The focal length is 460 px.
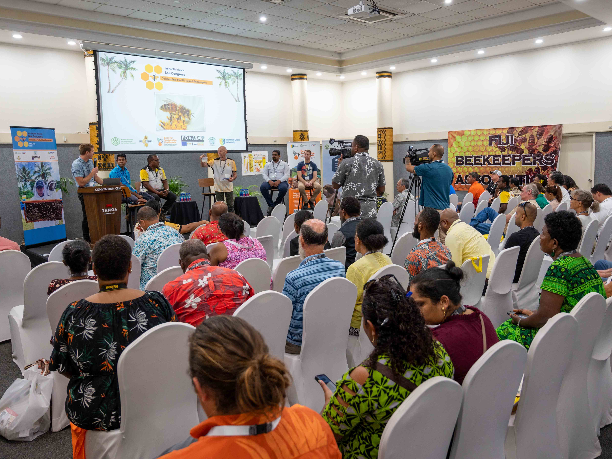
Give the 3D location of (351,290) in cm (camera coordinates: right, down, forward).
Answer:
(25, 34, 254)

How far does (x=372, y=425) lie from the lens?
143cm

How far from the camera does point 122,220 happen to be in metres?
10.5

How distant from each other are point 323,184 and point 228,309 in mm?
10823

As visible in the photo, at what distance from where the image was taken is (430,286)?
191 cm

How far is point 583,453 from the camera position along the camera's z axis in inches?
93.2

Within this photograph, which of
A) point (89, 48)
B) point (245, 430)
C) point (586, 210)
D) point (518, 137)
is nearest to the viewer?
point (245, 430)

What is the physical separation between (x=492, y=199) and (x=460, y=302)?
753 centimetres

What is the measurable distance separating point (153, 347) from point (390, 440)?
3.28ft

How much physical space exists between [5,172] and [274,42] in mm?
6885

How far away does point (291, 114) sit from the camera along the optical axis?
13.9 meters

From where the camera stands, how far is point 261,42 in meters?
11.5

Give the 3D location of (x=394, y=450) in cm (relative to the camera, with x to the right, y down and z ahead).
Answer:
(25, 62, 129)

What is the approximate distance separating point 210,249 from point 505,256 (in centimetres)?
227

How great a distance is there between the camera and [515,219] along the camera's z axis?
15.1 ft

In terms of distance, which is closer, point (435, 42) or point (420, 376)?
point (420, 376)

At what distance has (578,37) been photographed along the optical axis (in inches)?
396

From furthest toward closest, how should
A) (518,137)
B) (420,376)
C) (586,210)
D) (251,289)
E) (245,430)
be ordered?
(518,137) → (586,210) → (251,289) → (420,376) → (245,430)

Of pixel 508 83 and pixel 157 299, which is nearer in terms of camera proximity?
pixel 157 299

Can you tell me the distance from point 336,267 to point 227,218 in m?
1.23

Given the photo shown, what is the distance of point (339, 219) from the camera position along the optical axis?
858 centimetres

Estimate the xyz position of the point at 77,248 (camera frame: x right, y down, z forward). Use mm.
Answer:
(-1503, 123, 2993)

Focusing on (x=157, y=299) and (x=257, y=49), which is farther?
(x=257, y=49)
